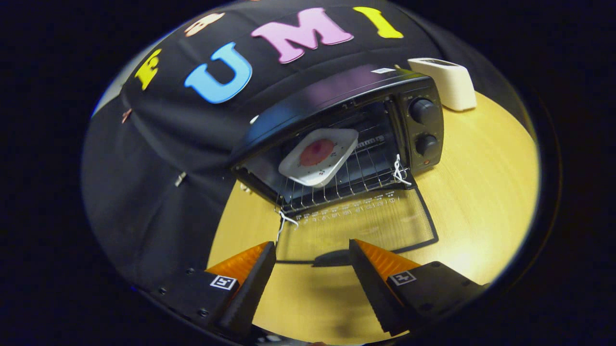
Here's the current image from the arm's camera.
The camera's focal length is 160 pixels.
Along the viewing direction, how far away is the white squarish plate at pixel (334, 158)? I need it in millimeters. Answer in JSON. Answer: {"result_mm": 265}
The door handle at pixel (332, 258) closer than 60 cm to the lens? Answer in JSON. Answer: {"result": true}
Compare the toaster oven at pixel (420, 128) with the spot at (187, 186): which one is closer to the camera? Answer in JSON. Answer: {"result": "toaster oven at pixel (420, 128)"}
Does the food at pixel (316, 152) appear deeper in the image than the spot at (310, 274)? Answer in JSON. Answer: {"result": true}
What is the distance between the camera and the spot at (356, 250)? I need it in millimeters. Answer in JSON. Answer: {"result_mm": 122}
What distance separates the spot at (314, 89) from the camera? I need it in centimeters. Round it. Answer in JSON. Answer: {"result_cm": 24}
